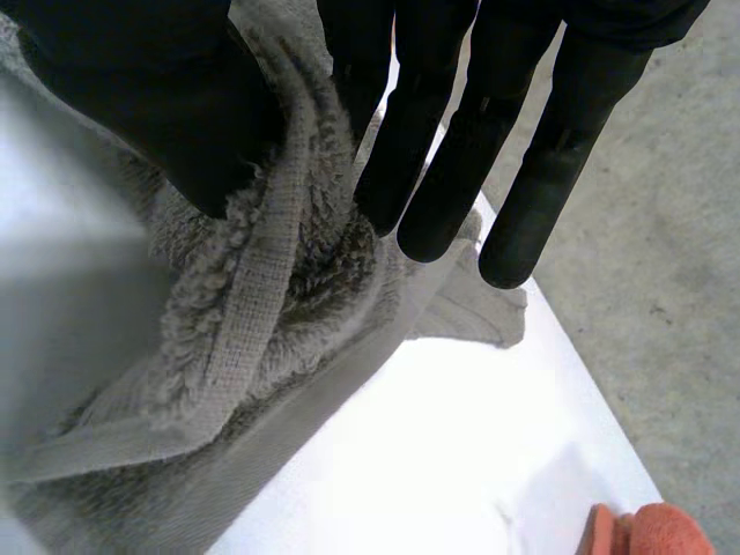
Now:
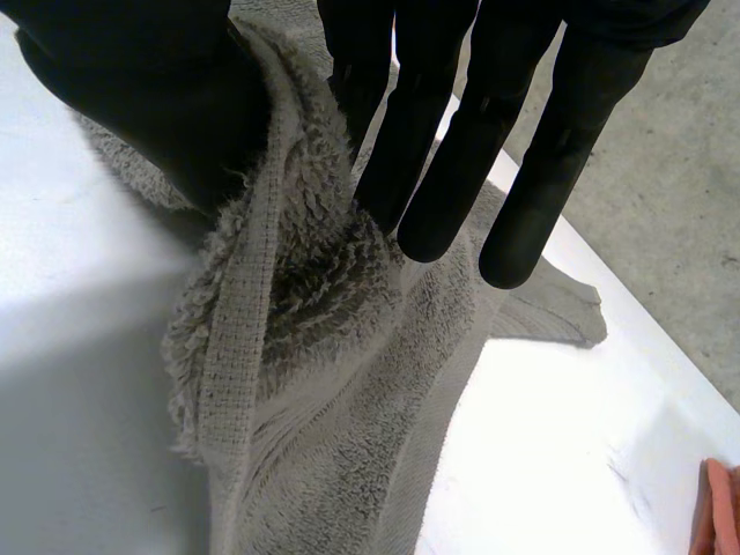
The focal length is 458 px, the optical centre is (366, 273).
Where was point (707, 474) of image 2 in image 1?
[594, 520]
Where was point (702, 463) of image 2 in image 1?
[592, 507]
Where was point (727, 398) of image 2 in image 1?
[633, 443]
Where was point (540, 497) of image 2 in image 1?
[404, 536]
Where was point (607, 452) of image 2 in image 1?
[495, 490]
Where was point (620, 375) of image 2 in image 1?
[530, 408]
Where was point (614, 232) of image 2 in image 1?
[556, 264]
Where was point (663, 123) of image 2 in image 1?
[619, 164]
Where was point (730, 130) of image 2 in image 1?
[678, 183]
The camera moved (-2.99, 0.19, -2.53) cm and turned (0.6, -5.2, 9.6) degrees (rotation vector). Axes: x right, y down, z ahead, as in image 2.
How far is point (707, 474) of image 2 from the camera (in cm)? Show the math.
In image 1: (594, 520)
Lens distortion: small
Corrected for the turn = (594, 520) rotated by (-0.6, 5.2, -9.6) degrees = (692, 493)
Disparity in y = 493 - 474 = 19 px
Pixels from centre = 493 - 273 = 220 px
Depth = (focal length · move down - pixels from centre · move ahead) / disparity = (458 · 0.19 - 220 · (-2.53)) / 19 = (87.02 - (-556.6)) / 19 = 643.62 / 19 = 33.9 cm
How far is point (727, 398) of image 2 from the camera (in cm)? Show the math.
In image 1: (633, 443)
Lens distortion: small
Corrected for the turn = (633, 443) rotated by (-0.6, 5.2, -9.6) degrees = (720, 406)
Disparity in y = 406 - 398 = 8 px, too small to triangulate
Estimated depth ≈ 56.0 cm
